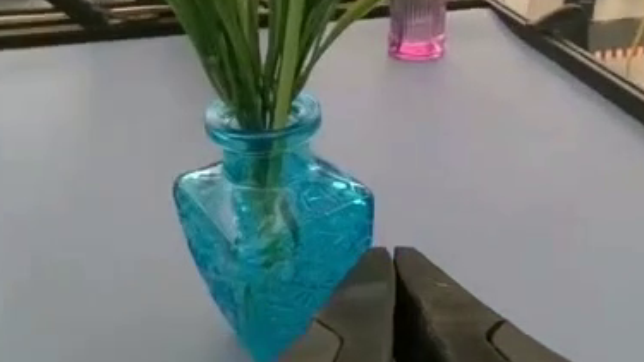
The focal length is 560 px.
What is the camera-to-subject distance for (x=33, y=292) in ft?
1.067

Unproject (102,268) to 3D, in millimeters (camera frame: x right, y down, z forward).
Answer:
(-133, 53, 342)

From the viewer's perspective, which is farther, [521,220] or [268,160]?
[521,220]

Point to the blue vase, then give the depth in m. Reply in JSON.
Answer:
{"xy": [265, 239], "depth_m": 0.223}

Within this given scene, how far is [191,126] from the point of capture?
501 mm

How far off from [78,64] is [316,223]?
522 mm

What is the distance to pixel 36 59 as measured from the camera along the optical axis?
66.2cm

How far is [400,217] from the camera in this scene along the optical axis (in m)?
0.373

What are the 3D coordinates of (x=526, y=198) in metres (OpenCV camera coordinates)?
(0.144, 0.012, 0.385)

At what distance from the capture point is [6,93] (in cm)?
58.0

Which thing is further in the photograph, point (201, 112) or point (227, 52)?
point (201, 112)

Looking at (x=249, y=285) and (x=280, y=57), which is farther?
(x=249, y=285)

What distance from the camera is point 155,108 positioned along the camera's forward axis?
0.532 meters

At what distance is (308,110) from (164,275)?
0.169 m

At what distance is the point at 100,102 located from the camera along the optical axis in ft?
1.809

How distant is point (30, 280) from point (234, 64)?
222mm

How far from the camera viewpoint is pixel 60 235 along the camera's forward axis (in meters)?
0.370

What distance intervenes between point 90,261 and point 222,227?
0.535 feet
